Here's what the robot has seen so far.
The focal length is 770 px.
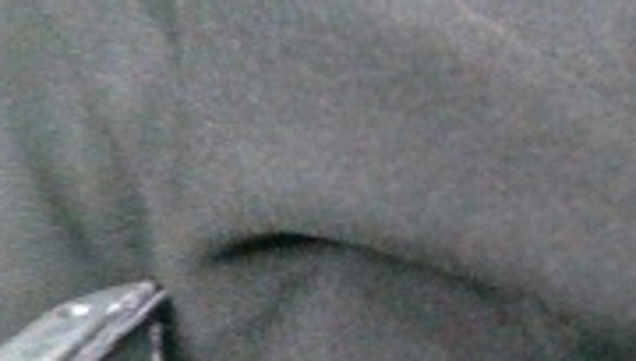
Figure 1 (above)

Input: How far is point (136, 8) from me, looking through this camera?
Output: 129 mm
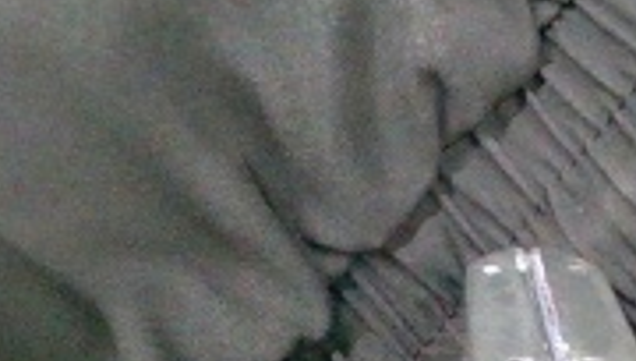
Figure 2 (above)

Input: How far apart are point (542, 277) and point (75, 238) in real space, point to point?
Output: 67 mm
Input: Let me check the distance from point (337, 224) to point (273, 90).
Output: 21 mm
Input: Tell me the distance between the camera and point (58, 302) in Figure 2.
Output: 128 mm
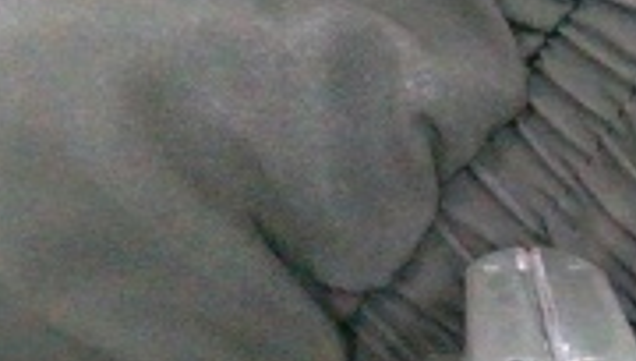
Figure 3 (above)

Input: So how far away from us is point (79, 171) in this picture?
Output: 109 mm
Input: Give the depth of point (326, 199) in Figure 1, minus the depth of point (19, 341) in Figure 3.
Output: -31 mm
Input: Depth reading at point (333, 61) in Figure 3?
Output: 109 mm
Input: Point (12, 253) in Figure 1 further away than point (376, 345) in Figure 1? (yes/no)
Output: yes
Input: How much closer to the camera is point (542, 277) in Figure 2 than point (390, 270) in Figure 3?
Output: 34 mm
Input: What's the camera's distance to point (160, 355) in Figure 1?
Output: 101 mm
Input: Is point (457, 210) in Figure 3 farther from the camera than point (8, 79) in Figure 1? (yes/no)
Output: no
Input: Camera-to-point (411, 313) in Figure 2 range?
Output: 110 mm
